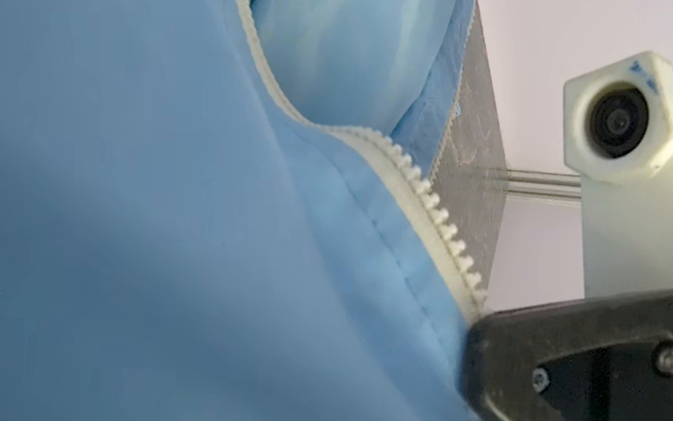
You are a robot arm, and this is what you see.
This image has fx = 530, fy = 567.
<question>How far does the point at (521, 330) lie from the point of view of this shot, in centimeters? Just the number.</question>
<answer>9.3</answer>
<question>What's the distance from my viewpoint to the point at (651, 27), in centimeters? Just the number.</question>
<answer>59.4</answer>
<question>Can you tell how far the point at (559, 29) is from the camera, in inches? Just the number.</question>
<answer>25.5</answer>
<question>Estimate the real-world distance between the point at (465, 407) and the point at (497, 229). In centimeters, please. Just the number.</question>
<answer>77.0</answer>
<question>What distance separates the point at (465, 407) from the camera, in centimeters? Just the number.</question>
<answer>9.0</answer>
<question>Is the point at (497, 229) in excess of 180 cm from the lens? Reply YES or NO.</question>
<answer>NO</answer>
